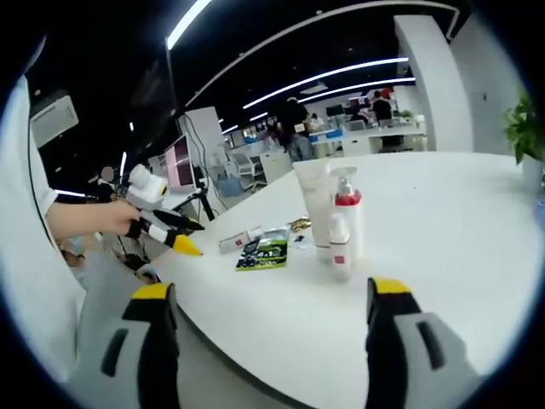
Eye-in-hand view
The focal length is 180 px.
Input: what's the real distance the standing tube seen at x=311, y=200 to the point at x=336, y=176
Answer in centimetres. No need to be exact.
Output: About 6 cm.
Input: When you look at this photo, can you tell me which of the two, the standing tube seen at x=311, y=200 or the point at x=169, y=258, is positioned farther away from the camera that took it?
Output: The point at x=169, y=258.
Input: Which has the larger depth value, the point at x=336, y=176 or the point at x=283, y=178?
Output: The point at x=283, y=178.
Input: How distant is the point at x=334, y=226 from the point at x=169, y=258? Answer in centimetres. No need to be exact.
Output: About 51 cm.
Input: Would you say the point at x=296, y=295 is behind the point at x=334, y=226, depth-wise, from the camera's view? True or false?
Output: True.
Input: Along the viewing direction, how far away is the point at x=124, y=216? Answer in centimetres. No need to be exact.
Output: About 24 cm.
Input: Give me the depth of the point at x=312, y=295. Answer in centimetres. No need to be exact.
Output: About 25 cm.
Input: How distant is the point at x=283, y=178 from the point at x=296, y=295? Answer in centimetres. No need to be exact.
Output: About 78 cm.
